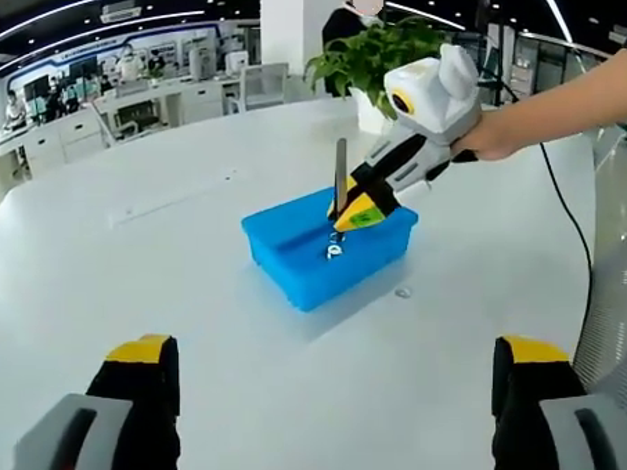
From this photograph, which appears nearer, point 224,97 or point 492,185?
point 492,185

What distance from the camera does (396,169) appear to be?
284mm

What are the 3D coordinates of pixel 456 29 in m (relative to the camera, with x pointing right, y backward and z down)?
(2.761, -4.184, -4.003)

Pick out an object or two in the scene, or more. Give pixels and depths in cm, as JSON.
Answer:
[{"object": "container", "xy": [301, 257], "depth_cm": 33.9}, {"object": "loose washer", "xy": [403, 290], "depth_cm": 29.4}, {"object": "potted plant", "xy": [377, 51], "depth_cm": 61.2}]

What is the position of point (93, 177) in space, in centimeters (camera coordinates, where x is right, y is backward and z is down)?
(-57.2, -58.8, -13.1)

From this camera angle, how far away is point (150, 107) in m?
3.001

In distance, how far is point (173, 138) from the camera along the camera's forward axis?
81.3cm

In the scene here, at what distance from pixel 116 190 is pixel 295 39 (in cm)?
313.0

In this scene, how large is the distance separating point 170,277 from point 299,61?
3.263 m

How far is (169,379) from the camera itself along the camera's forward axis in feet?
0.270

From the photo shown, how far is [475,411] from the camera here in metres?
0.175

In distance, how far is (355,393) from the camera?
0.204 metres

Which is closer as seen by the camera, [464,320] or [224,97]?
[464,320]

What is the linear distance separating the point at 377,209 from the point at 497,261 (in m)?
0.193

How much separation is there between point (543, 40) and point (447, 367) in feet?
19.925

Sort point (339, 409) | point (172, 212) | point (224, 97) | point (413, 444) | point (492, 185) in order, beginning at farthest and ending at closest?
point (224, 97) → point (492, 185) → point (172, 212) → point (339, 409) → point (413, 444)

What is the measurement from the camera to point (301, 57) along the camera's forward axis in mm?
2846

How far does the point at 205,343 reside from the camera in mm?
244
